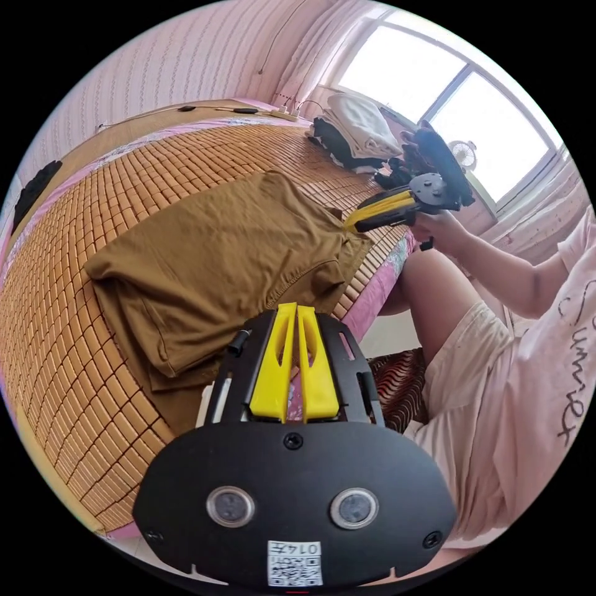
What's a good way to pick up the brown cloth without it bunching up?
Grip two corners and lift gently

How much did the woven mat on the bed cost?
Can't tell from the photo

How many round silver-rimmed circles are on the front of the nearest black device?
Two

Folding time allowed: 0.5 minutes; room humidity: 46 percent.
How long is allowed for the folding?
The folding time allowed is 0.5 minutes.

Give me the direct distance from the spot at pixel (205, 261) to the spot at (269, 269). [cm] Roughly is fine. Spell it out.
Ten centimetres.

